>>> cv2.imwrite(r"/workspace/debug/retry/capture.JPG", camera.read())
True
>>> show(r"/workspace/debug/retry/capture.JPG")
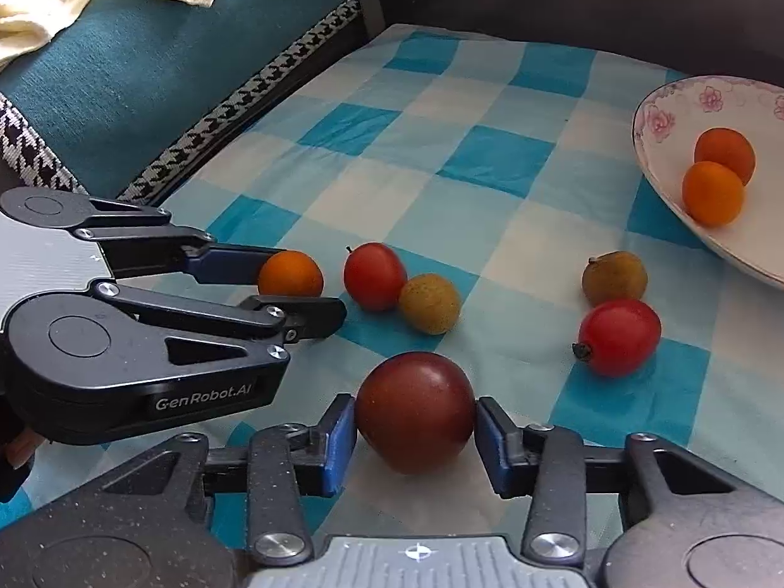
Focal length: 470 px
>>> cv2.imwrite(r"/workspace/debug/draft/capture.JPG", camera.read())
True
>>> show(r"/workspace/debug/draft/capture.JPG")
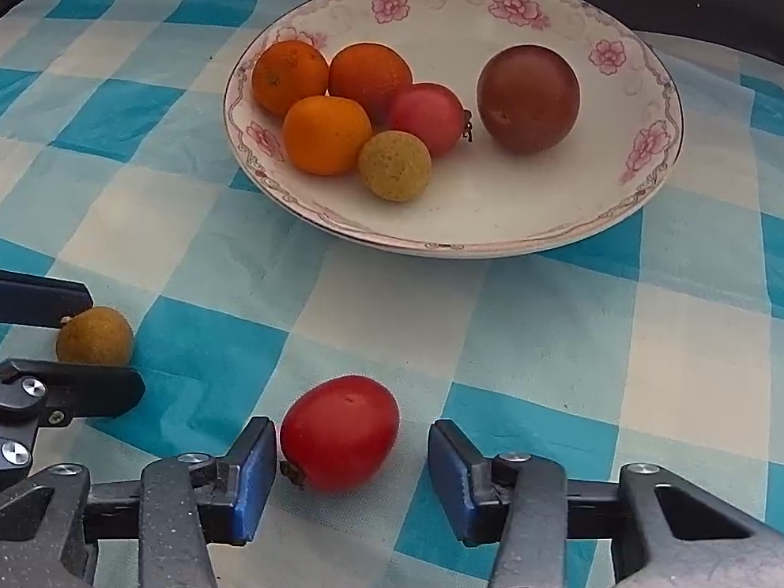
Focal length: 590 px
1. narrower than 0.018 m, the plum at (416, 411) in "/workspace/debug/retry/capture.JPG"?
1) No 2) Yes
1
